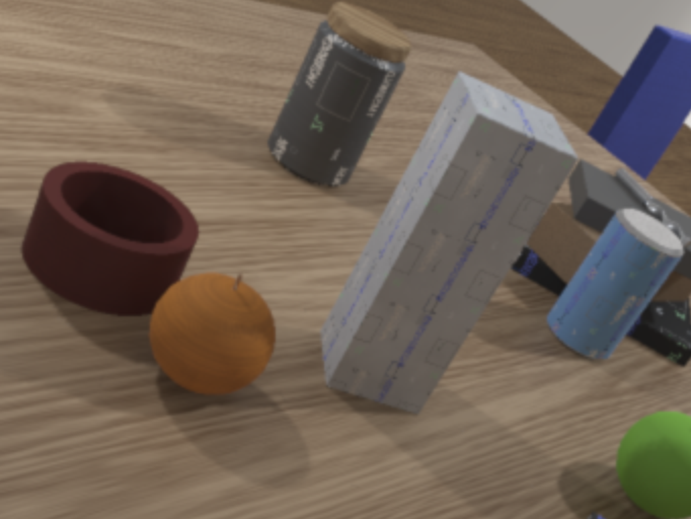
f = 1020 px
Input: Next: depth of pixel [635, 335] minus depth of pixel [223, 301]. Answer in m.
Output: 0.381 meters
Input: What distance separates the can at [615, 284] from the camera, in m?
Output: 0.840 meters
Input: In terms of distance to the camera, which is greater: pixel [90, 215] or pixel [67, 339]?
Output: Pixel [90, 215]
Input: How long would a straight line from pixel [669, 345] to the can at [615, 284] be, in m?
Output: 0.153 meters
